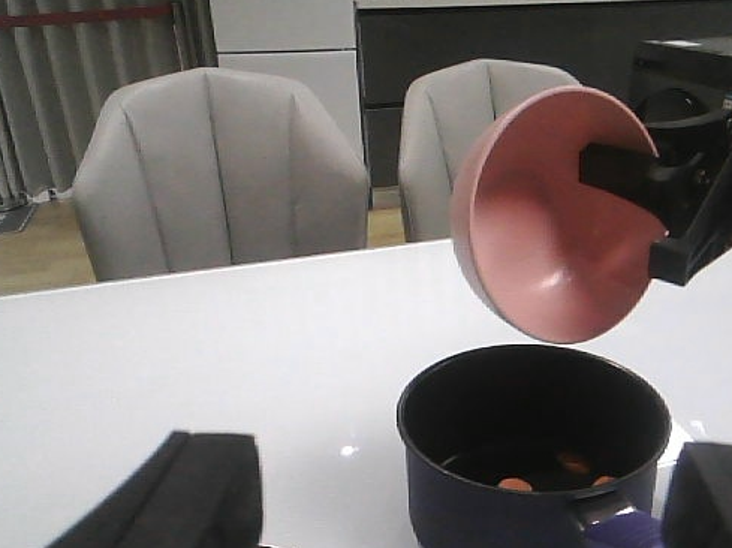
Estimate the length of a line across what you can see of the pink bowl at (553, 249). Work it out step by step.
Actual size ≈ 13.0 cm
Edges: (542, 92), (571, 341)
Size in the image = √((571 − 542)² + (341 − 92)²) = 251 px
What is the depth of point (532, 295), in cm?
41.2
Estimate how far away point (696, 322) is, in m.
0.760
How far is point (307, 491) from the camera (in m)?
0.525
